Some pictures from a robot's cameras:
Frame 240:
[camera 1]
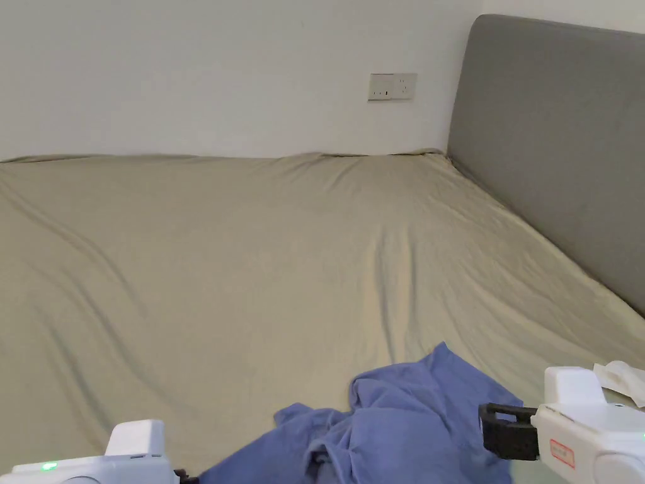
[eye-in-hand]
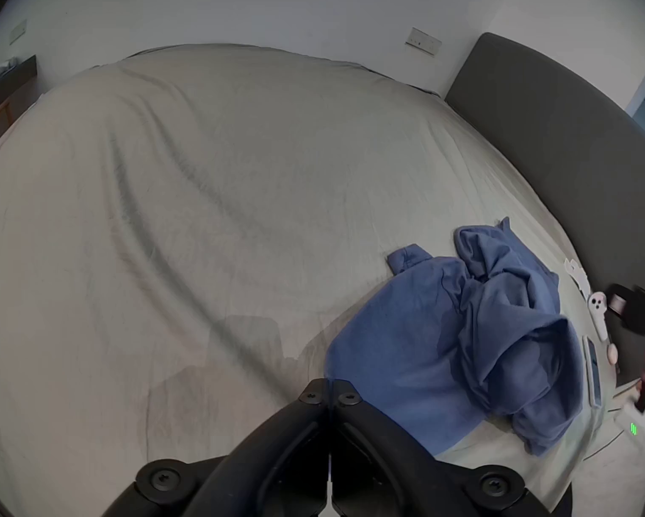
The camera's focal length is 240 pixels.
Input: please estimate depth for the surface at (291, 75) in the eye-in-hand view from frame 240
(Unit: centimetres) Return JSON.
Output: {"estimate_cm": 56.3}
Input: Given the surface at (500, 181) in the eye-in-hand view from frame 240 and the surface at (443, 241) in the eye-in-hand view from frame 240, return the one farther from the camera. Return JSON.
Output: {"estimate": "surface at (500, 181) in the eye-in-hand view from frame 240"}
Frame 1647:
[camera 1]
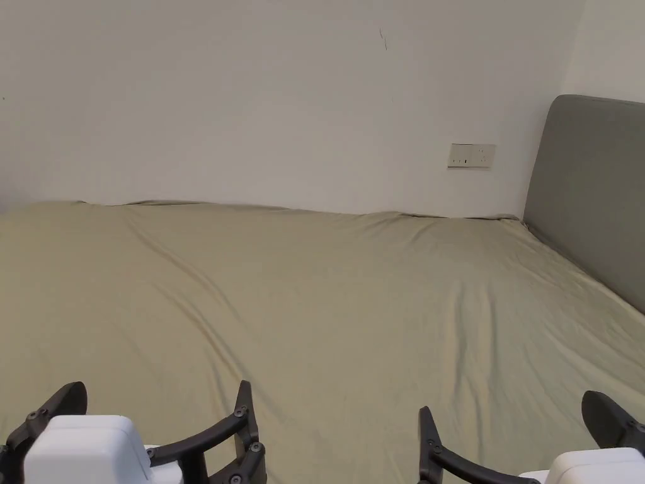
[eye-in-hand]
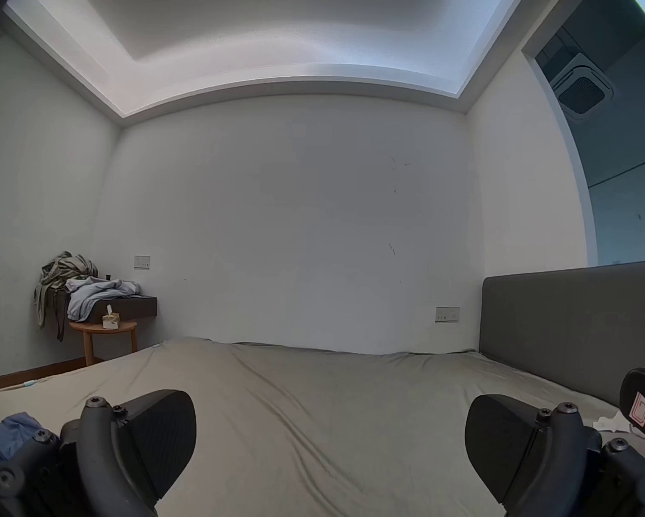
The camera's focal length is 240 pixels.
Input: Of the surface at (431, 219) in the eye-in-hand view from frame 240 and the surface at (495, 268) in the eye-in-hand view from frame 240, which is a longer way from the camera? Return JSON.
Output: {"estimate": "surface at (431, 219) in the eye-in-hand view from frame 240"}
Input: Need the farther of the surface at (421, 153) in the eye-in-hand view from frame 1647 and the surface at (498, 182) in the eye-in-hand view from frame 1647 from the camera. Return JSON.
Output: {"estimate": "surface at (421, 153) in the eye-in-hand view from frame 1647"}
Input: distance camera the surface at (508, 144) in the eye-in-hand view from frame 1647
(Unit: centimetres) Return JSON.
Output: {"estimate_cm": 110.7}
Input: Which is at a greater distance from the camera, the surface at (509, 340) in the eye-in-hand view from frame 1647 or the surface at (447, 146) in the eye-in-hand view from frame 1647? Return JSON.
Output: {"estimate": "surface at (447, 146) in the eye-in-hand view from frame 1647"}
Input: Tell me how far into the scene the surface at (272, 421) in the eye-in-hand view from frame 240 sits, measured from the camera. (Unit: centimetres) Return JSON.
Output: {"estimate_cm": 6.9}
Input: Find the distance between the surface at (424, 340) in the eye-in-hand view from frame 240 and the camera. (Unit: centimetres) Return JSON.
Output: {"estimate_cm": 18.7}
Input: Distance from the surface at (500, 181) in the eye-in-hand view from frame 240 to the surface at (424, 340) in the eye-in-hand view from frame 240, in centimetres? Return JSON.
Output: {"estimate_cm": 60.5}
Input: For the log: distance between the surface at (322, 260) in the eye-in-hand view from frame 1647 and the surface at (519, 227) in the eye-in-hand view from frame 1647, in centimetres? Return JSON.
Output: {"estimate_cm": 119.8}
